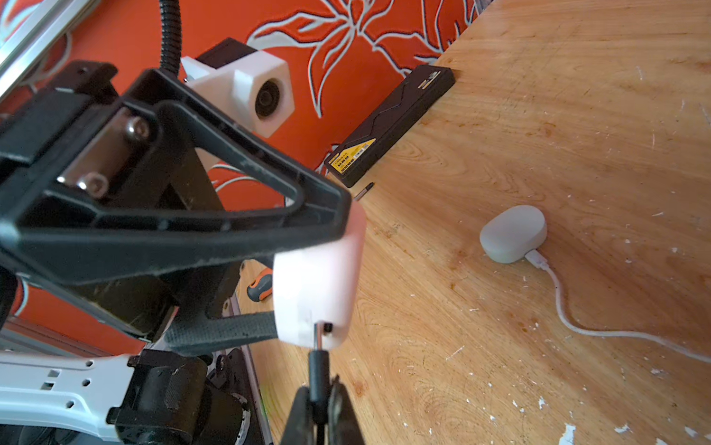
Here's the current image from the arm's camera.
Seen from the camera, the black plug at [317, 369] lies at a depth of 8.6cm.
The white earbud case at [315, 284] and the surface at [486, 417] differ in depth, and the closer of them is the white earbud case at [315, 284].
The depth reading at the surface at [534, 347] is 28.4cm.
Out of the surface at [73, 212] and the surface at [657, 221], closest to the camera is the surface at [73, 212].
